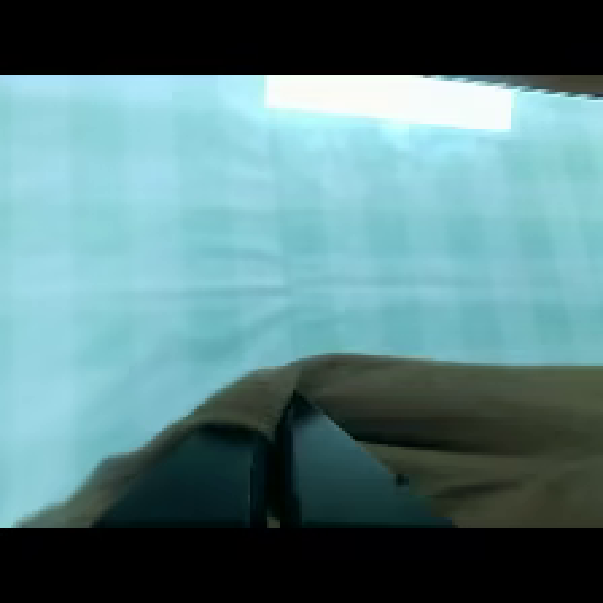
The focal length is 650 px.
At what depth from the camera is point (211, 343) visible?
45.9cm

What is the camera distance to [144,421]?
427 millimetres

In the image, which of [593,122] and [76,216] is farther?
[593,122]

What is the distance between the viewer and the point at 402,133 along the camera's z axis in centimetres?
56.8

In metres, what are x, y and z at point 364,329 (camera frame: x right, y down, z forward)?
(0.065, 0.014, 0.504)

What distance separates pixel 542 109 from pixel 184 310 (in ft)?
1.376

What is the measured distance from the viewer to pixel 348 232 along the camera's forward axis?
523 mm

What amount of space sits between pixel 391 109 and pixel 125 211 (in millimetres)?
258

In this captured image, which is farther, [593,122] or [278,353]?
[593,122]

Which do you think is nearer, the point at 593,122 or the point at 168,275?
the point at 168,275

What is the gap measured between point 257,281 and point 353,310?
81 millimetres

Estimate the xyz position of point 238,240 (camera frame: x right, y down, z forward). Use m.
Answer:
(-0.032, -0.053, 0.487)

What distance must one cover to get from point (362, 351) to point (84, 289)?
0.209m

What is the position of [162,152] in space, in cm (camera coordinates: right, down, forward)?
(-8.8, -12.0, 48.3)

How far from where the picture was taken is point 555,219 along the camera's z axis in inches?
23.84

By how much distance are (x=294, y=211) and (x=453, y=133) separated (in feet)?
0.608

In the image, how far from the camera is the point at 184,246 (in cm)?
47.0

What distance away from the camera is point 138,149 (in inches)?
18.78

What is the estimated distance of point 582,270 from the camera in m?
0.599

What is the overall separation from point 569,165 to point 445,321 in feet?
0.756

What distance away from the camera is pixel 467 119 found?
0.597m
